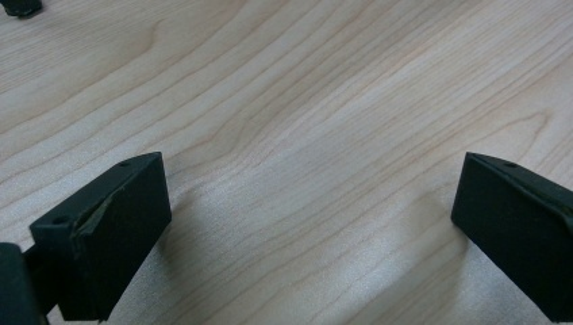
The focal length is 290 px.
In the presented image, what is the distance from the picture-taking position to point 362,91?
142 millimetres

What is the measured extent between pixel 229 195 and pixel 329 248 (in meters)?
0.05

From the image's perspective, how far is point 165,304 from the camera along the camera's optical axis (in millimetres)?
106

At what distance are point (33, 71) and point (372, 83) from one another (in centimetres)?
16.2

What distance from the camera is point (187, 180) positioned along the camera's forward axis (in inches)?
4.84

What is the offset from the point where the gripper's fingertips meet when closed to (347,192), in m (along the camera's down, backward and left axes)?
(0.011, -0.012, -0.016)

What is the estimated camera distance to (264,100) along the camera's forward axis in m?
0.14

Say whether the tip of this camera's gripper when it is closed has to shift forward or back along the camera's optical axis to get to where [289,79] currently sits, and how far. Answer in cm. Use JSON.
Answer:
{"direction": "forward", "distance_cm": 3.2}

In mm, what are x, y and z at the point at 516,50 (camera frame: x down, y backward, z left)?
(-60, -155, -122)

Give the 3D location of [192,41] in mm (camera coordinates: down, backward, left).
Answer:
(-62, -149, 48)

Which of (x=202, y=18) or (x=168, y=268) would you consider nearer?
(x=168, y=268)

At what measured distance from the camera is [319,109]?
0.14 m

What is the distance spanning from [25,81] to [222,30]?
95 millimetres

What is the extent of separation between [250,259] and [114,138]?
0.259ft

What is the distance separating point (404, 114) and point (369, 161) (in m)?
0.03

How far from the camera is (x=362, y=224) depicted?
0.391 feet

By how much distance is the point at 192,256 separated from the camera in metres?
0.11

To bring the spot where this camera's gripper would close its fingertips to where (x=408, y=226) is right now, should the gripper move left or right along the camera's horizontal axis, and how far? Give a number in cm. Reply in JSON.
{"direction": "right", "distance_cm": 4.0}

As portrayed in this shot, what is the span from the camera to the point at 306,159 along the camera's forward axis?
0.421 ft

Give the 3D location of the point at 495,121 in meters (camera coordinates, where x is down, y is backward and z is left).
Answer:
(-0.020, -0.138, -0.099)

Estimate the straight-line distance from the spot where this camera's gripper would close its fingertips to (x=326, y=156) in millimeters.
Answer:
20

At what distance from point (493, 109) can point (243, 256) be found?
135mm

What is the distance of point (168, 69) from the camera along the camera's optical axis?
0.464ft
